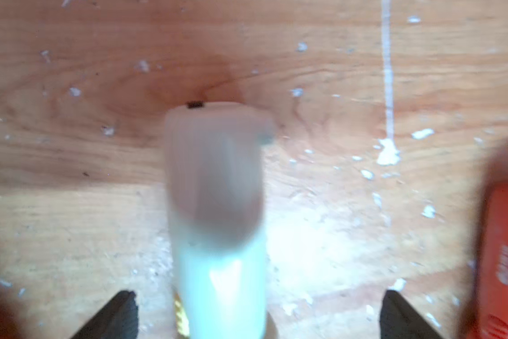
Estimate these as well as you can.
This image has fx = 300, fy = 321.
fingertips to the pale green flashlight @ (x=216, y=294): 1.7 cm
